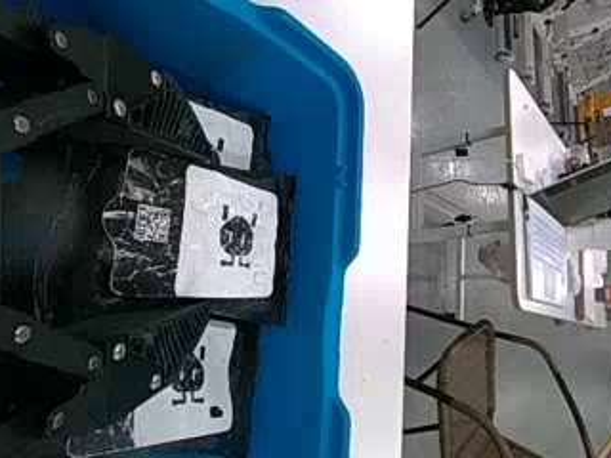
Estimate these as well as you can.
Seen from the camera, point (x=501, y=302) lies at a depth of 2868 millimeters.
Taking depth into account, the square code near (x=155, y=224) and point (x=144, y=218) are 5 millimeters apart.
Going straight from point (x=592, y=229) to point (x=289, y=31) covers 1262 millimeters.
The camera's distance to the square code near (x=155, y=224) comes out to 182 millimeters.
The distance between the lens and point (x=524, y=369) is 3163 millimeters.
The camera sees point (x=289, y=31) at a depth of 222 millimeters.
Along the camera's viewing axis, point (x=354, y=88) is 255 millimeters out.
